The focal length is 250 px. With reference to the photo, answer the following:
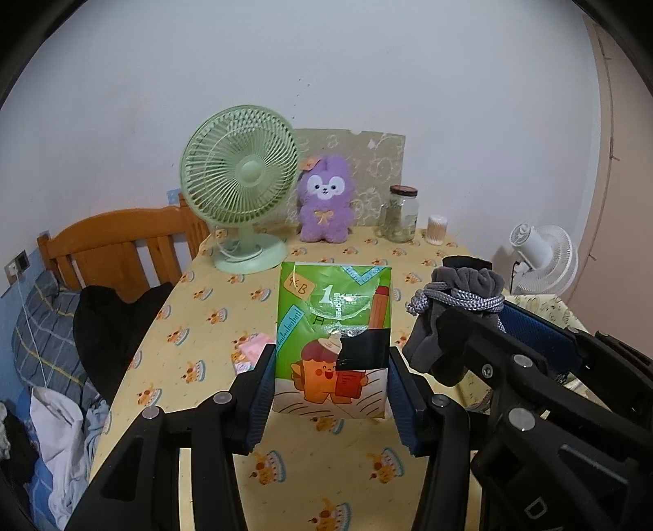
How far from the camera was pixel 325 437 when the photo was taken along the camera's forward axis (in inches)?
9.03

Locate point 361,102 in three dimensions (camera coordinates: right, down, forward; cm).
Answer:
(8.3, -47.2, 52.1)

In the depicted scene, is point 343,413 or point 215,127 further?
point 215,127

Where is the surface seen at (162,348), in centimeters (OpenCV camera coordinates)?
(-25.2, 9.5, 31.0)

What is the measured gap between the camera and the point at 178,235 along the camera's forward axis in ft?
2.160

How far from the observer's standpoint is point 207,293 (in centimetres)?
43.1

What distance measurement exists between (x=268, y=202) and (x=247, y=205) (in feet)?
0.145

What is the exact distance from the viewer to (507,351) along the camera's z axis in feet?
0.218

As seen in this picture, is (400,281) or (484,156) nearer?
(400,281)

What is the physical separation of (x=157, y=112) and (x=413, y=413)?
81.6cm

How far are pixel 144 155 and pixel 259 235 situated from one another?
1.484 feet

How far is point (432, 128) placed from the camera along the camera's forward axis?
0.563 meters

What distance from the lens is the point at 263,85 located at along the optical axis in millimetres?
470

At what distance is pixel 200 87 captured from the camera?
43.8cm

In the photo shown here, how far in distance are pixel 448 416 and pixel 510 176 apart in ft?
3.022

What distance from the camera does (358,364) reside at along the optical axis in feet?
0.340

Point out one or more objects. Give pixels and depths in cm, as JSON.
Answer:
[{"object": "green tissue pack", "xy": [333, 339], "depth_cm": 10.5}, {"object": "yellow tablecloth", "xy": [196, 327], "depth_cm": 35.7}]

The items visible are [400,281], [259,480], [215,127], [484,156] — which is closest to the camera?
[259,480]
